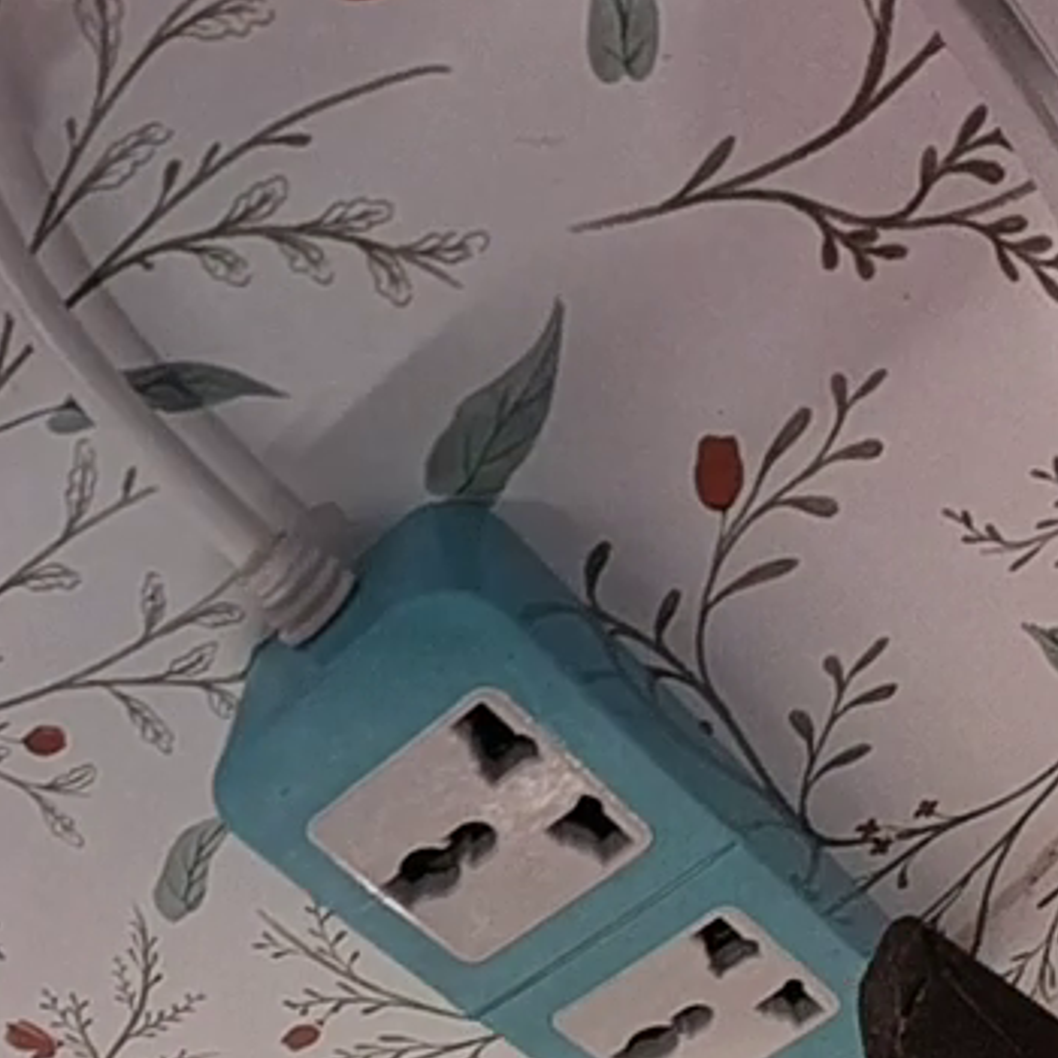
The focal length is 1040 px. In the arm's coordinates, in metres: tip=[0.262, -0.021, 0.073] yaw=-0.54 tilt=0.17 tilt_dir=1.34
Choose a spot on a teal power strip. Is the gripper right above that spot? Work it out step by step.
Teal power strip: at (464, 772)
Spot straight below the gripper: (437, 811)
Error right in the image ~ 0.003 m
Error up in the image ~ 0.005 m
Image right, in the arm's axes = (cos(yaw), sin(yaw)) = (cos(-0.54), sin(-0.54)) = (0.858, -0.514)
Image up, in the arm's axes = (-sin(yaw), cos(yaw)) = (0.514, 0.858)
Move = error right * image right + error up * image up = 0.003 * (0.858, -0.514) + 0.005 * (0.514, 0.858) = (0.005, 0.003) m
Target = tip + move = (0.262, -0.021) + (0.005, 0.003) = (0.267, -0.018) m
Length of the move = sqrt(0.005**2 + 0.003**2) = 0.006 m
Lined up (within 0.02 m)? 0.006 < 0.02, so yes
